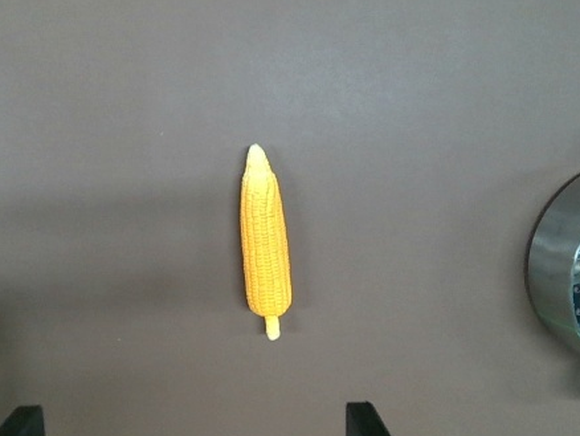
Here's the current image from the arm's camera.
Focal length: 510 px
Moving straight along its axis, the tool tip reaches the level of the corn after 369mm.
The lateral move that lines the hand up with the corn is 53mm right.
